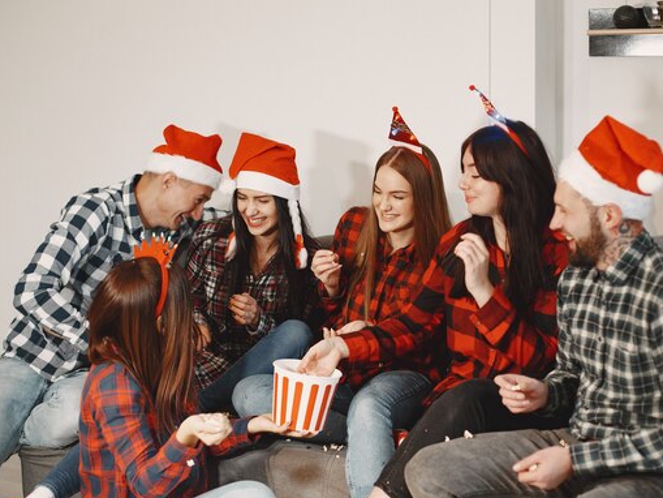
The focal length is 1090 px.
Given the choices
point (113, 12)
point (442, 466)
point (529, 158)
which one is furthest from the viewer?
point (113, 12)

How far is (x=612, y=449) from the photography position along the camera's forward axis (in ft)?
7.02

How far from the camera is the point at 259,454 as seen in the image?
2.77 m

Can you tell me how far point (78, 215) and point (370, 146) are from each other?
0.97 m

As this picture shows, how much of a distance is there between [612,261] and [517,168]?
0.51 m

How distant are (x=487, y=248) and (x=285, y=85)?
1.19 meters

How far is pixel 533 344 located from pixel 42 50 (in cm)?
235

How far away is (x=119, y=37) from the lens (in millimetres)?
3957

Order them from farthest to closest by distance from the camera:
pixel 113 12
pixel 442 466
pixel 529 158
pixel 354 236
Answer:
pixel 113 12 → pixel 354 236 → pixel 529 158 → pixel 442 466

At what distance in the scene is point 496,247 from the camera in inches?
109

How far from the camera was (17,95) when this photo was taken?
419 cm

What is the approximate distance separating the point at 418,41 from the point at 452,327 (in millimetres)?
1067

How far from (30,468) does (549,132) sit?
70.9 inches

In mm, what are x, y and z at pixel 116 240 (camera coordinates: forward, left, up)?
(3224, 630, 25)

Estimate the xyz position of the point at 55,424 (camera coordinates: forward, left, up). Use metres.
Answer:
(2.96, 0.74, -0.47)

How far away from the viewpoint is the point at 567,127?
3392 mm

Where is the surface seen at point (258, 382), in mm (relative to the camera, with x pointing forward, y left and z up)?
(2929, 195, -357)

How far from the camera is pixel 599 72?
332cm

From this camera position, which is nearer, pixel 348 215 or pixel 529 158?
pixel 529 158

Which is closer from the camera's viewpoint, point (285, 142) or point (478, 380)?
point (478, 380)

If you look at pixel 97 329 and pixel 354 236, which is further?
pixel 354 236

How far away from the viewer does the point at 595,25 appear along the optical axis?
3276 mm

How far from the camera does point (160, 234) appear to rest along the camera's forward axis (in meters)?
3.32
